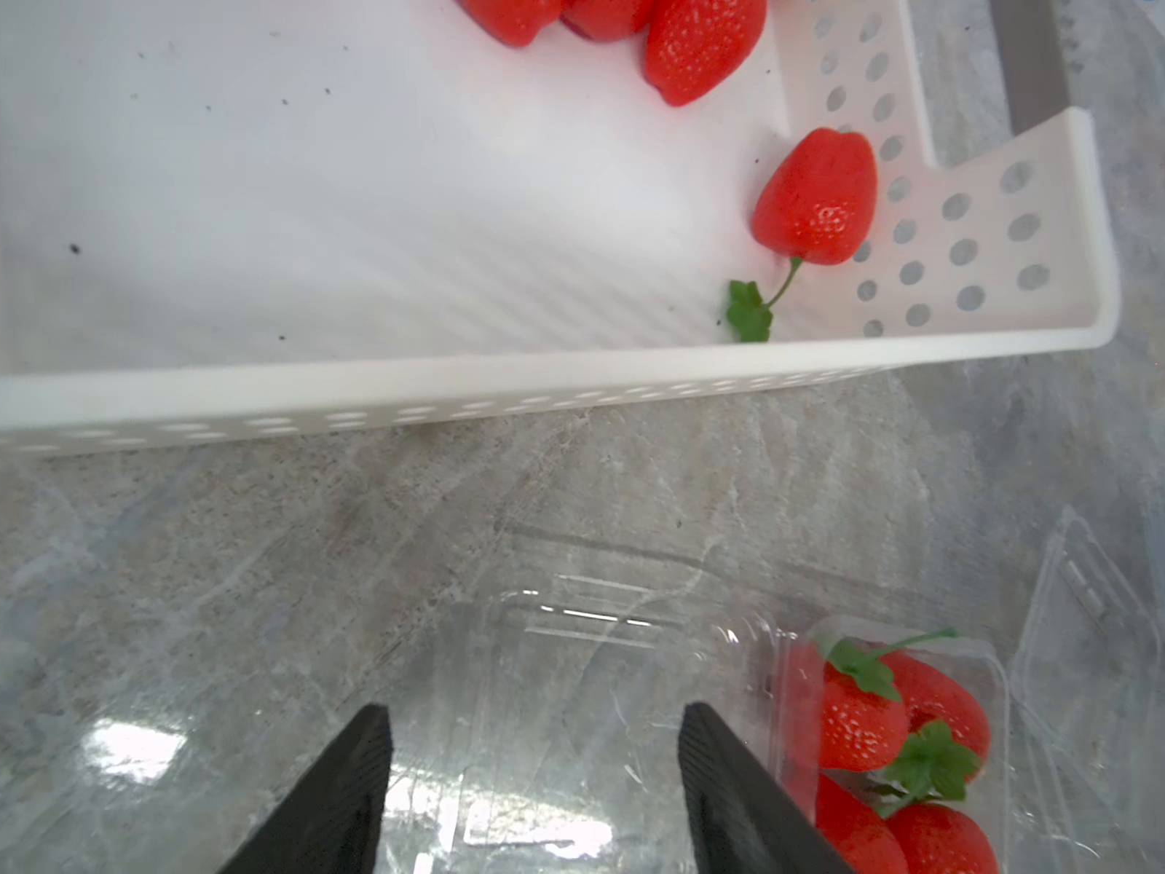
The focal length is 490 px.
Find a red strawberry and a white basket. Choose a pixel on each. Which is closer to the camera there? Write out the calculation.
Red strawberry: pixel (702, 41), depth ~ 17.1 cm
White basket: pixel (221, 220), depth ~ 13.5 cm
Depths: 13.5 < 17.1
Closer to the camera: white basket
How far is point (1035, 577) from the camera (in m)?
0.248
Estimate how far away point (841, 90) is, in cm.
19.0
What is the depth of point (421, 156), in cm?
15.7
